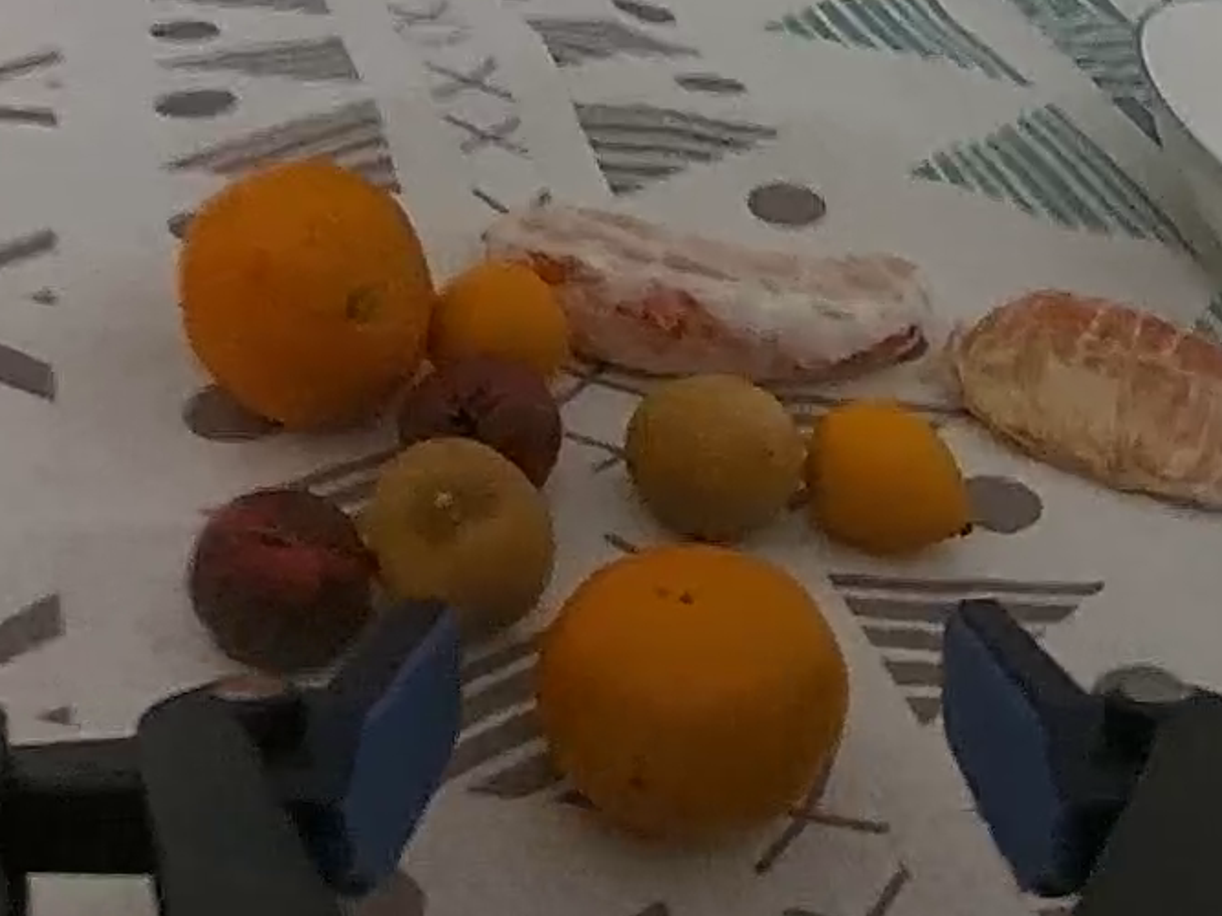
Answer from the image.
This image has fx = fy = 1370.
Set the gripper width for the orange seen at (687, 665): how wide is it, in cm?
3.8
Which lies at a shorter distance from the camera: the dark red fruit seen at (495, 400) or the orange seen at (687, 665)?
orange
